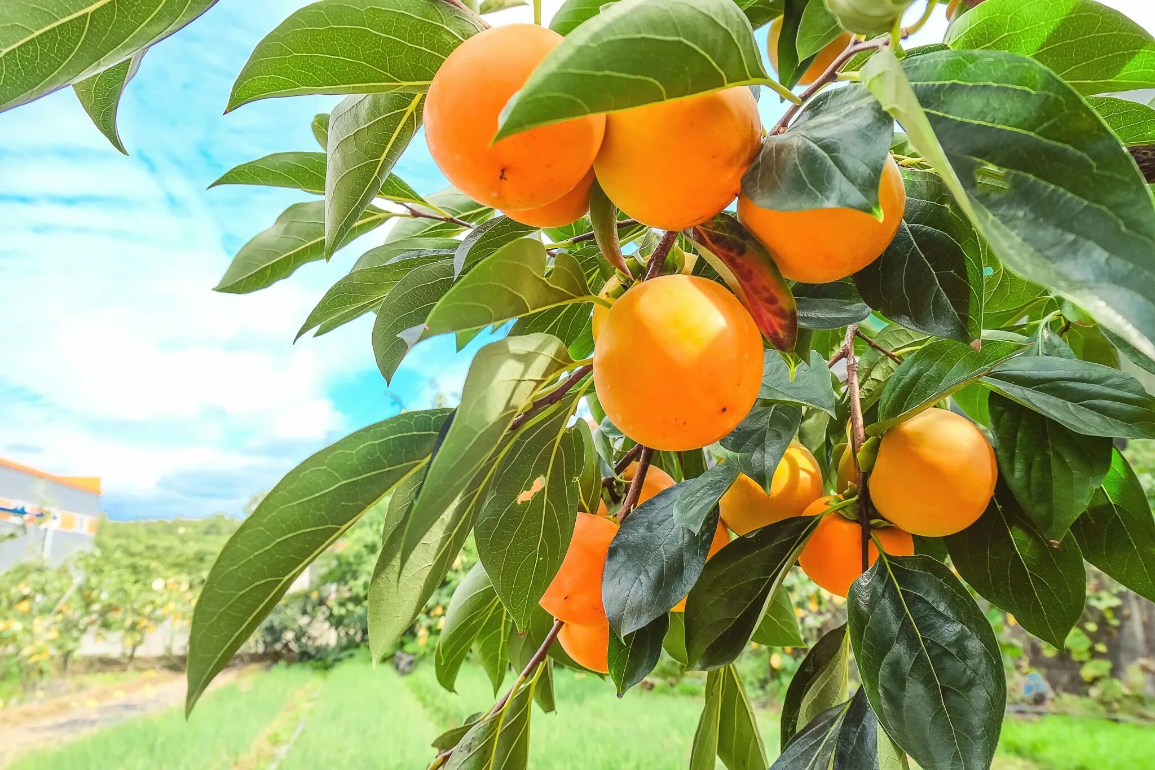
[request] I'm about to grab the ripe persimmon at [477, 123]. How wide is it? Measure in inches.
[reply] Approximately 2.7 in
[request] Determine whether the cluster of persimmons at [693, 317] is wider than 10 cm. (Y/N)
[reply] Y
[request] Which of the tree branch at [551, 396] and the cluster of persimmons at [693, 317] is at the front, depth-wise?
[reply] The cluster of persimmons
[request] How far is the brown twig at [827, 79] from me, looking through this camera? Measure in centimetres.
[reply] Approximately 40.2 cm
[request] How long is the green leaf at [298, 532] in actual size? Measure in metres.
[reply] Approximately 0.164 m
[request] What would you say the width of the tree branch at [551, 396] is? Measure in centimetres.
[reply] Approximately 0.5 cm
